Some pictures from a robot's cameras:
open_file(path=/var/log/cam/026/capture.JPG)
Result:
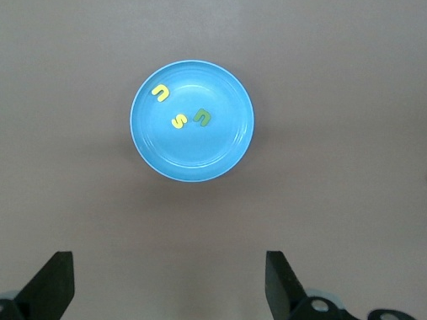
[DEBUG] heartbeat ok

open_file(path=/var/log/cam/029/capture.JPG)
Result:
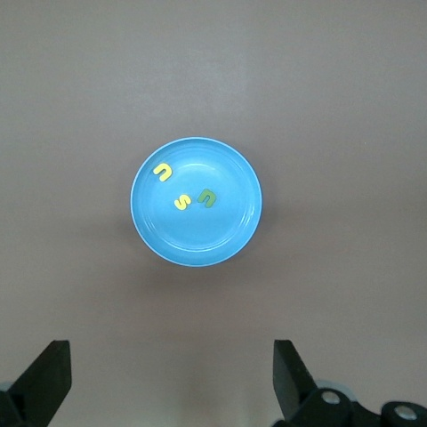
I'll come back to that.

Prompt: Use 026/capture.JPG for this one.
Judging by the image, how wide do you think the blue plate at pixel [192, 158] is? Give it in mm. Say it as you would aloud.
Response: one hundred ninety-seven millimetres

